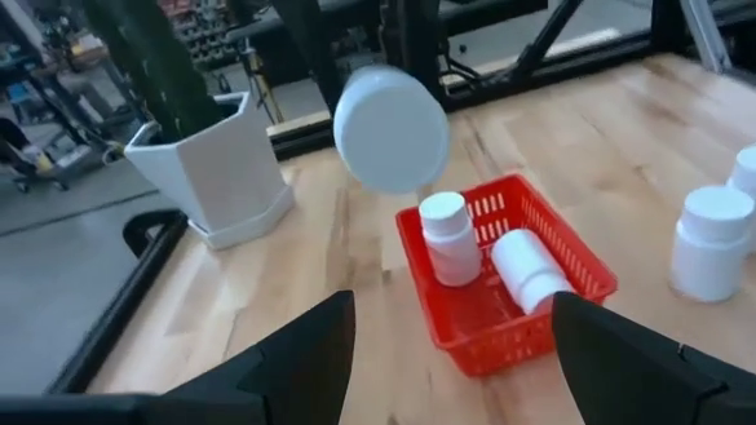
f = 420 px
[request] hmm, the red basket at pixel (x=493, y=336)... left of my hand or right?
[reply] The answer is right.
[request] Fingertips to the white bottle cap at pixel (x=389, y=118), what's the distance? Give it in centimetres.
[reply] About 6.3 cm straight-line.
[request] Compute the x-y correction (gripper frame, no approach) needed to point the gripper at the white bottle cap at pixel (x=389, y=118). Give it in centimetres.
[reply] It's 1.9 cm left and 4.5 cm up in the gripper's frame.
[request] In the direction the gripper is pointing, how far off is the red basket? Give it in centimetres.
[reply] That'd be 11.7 cm.
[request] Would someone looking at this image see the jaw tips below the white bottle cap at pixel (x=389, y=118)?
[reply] Yes.
